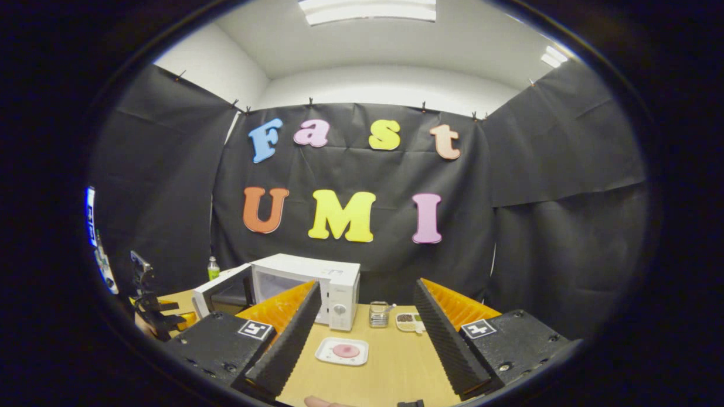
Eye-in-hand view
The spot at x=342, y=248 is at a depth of 40.4in.
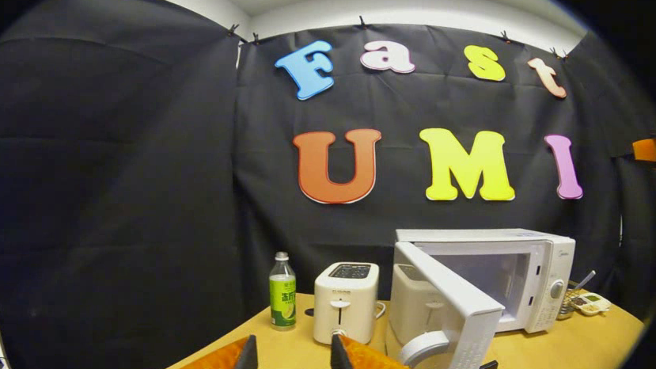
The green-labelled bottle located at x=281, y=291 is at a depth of 20.0in.
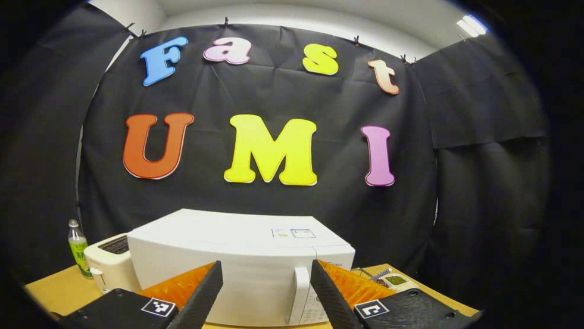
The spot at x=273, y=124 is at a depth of 29.9in.
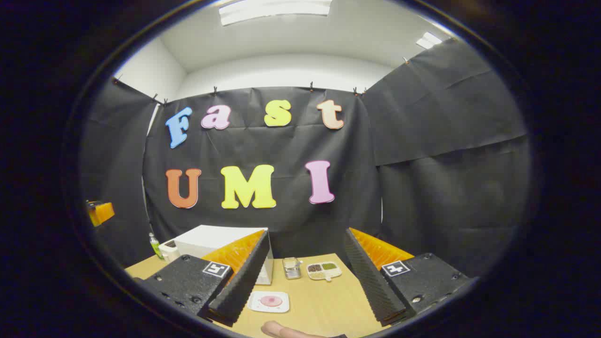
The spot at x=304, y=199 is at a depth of 37.8in.
